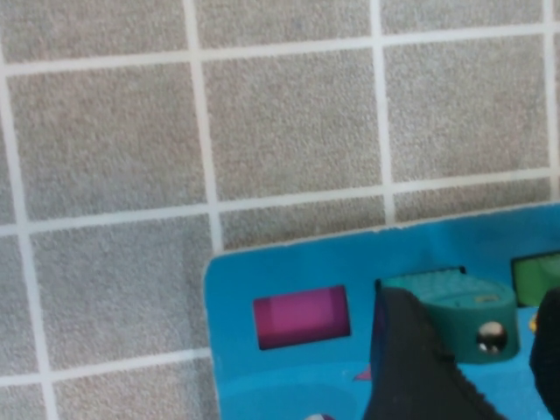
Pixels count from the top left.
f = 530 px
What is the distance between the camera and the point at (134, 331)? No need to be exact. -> From the lens, the point at (134, 331) is about 6 inches away.
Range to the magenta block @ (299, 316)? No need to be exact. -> The magenta block @ (299, 316) is at a depth of 6 inches.
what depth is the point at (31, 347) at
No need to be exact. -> From where the picture was taken, the point at (31, 347) is about 6 inches away.
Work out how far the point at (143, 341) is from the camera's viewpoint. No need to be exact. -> The point at (143, 341) lies at roughly 6 inches from the camera.
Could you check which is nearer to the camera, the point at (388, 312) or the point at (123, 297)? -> Looking at the point at (388, 312) and the point at (123, 297), the camera sits closer to the point at (388, 312).
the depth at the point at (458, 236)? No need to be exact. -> Along the camera's viewing axis, the point at (458, 236) is 6 inches out.
